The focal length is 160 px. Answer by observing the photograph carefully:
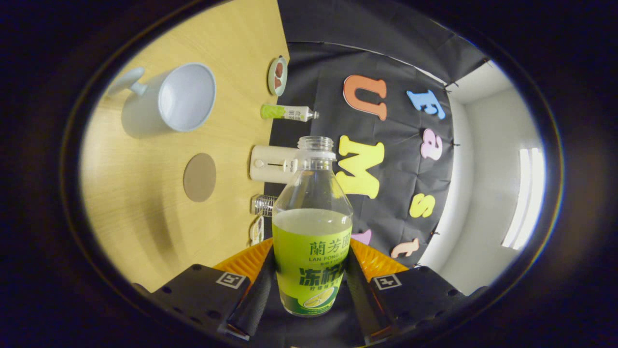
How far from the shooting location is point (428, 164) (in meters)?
0.877

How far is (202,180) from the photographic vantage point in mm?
286

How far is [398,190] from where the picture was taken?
0.892 metres

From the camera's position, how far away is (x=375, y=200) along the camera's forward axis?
0.886m

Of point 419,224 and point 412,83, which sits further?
point 419,224

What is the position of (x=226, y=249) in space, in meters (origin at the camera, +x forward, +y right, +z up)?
(0.398, -0.287, -0.271)

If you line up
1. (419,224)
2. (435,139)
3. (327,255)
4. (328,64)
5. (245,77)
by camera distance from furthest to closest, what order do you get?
(419,224), (435,139), (328,64), (245,77), (327,255)

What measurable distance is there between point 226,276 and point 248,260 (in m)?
0.033

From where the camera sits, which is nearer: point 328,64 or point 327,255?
point 327,255

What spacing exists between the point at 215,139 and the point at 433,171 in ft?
4.127

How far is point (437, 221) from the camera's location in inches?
37.52

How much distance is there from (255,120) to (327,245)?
0.587m

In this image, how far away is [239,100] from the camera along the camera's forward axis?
1.260 feet

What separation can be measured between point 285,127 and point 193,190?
0.598 meters

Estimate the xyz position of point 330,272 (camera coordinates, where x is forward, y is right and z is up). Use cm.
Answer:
(9.5, 1.2, -8.1)

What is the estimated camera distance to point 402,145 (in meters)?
0.845

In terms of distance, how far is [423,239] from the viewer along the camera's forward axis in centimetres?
96.2

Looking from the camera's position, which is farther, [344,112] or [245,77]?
[344,112]

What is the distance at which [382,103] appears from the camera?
0.776 m

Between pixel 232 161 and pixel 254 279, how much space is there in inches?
17.27

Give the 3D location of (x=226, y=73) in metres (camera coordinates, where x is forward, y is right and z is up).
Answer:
(0.252, -0.217, 0.296)

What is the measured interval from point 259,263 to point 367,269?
7.5cm

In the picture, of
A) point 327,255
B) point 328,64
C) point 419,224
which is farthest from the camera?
point 419,224
